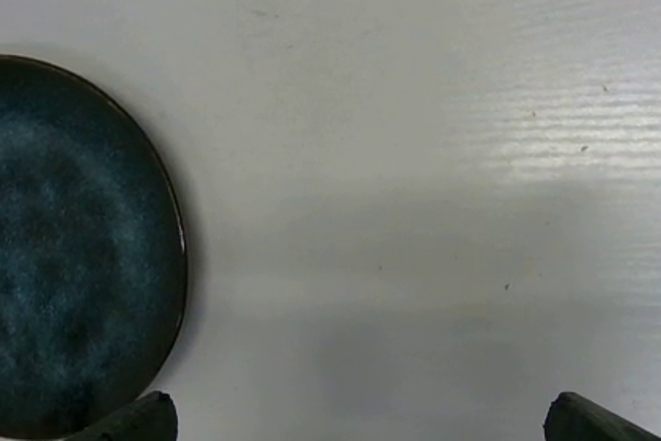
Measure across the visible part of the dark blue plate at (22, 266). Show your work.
Physical size: about 16.6 cm
Edge pixels: (22, 59), (22, 438)
Apparent size = 438 - 59 = 379 px
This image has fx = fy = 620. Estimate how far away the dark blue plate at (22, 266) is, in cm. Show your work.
Depth = focal length * physical size / apparent size = 620 * 16.6 / 379 = 27.2 cm
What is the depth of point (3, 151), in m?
0.266
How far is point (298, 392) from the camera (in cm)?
25.8
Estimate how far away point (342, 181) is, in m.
0.236
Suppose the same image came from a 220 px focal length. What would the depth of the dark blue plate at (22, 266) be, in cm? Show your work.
Depth = focal length * physical size / apparent size = 220 * 16.6 / 379 = 9.6 cm
